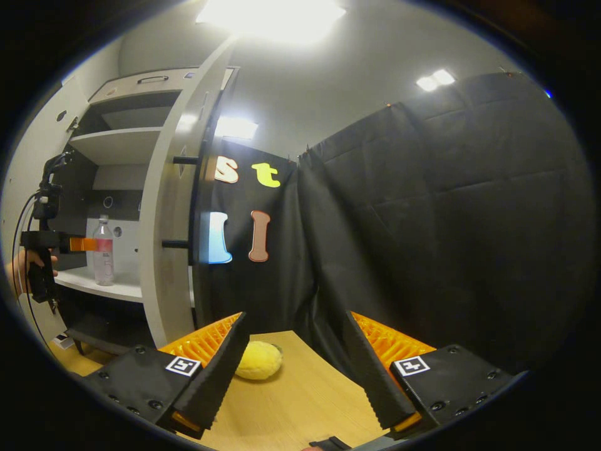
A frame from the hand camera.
Estimate how far from the lens point (347, 84) is.
=> approx. 138.6 centimeters
Which sits closer to the camera, point (407, 289) or point (355, 141), in this frame?
=> point (407, 289)
How far off is point (337, 210) from whoever took this picture?
=> approx. 111.5 centimeters
please estimate depth for point (429, 111)
=> approx. 65.2 centimeters
For this photo, is point (223, 195) or point (430, 181) closer to the camera?
=> point (430, 181)
